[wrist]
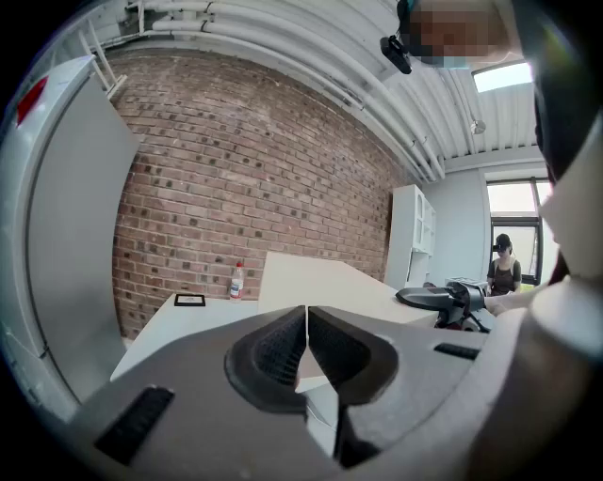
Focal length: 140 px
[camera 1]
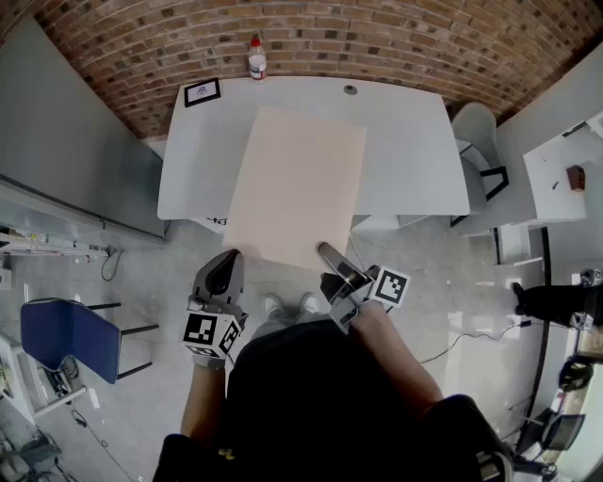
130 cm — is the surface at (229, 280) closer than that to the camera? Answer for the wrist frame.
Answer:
Yes.
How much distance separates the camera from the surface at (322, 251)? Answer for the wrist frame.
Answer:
103.8 cm.
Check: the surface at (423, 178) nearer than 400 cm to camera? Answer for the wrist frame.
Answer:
Yes.
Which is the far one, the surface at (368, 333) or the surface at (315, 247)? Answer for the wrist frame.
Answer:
The surface at (315, 247).
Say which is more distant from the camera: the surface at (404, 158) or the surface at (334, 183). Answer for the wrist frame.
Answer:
The surface at (404, 158).
